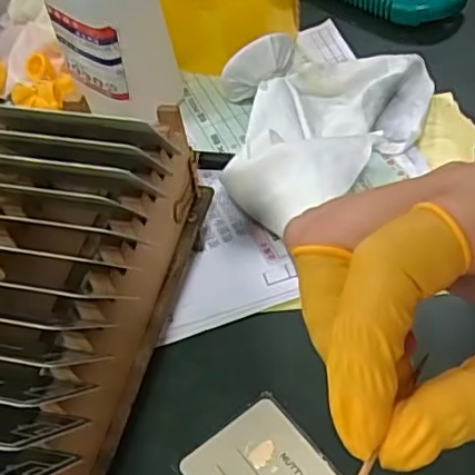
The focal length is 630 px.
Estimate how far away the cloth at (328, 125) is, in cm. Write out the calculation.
Edges: (223, 85), (434, 85)
Physical size ≈ 12.9 cm
Apparent size = 434 - 223 = 211 px
Depth = focal length * physical size / apparent size = 630 * 12.9 / 211 = 38.5 cm
